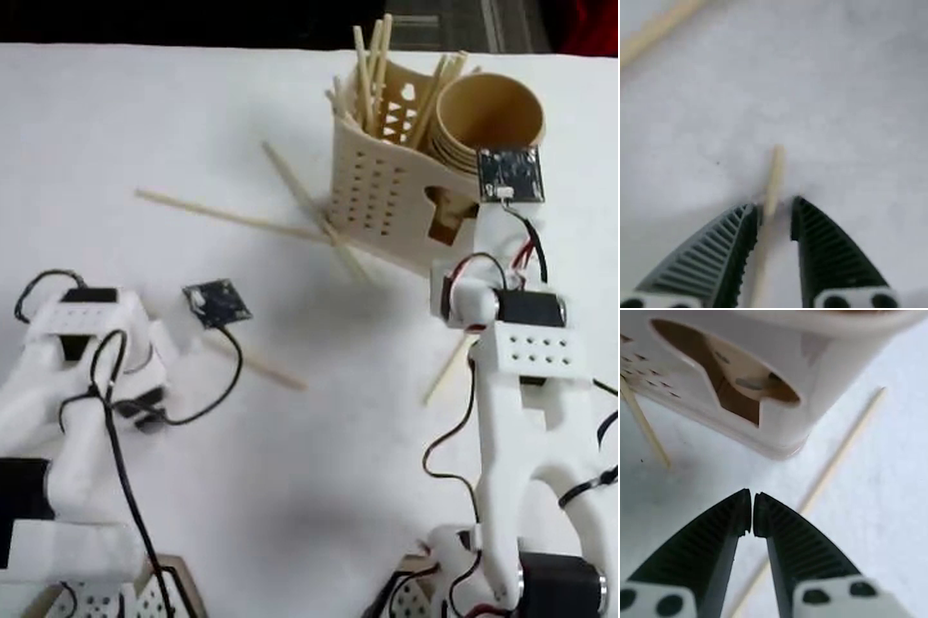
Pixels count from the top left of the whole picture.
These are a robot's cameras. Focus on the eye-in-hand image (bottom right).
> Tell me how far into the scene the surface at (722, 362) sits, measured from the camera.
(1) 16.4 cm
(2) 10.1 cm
(2)
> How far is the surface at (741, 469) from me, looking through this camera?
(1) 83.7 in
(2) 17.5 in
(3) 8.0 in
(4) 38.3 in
(3)
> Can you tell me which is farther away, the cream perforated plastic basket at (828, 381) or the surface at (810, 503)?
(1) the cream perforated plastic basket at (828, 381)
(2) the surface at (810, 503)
(2)
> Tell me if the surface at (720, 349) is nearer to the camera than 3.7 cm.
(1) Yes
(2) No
(2)
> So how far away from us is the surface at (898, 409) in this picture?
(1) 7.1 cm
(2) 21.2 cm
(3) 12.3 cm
(2)
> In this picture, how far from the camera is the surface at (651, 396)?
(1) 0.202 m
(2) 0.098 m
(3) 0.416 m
(1)
